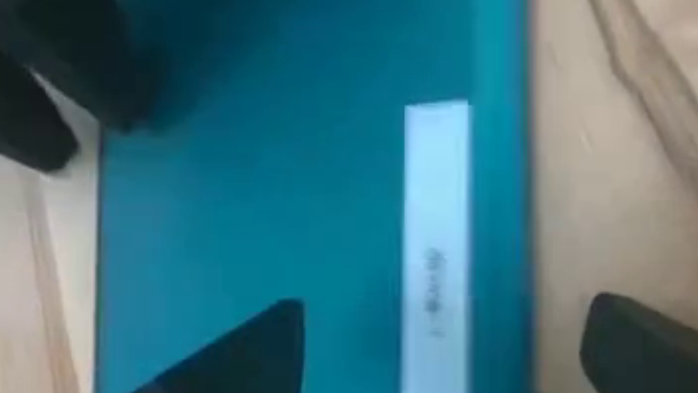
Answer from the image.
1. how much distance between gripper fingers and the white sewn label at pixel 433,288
approximately 0.009 metres
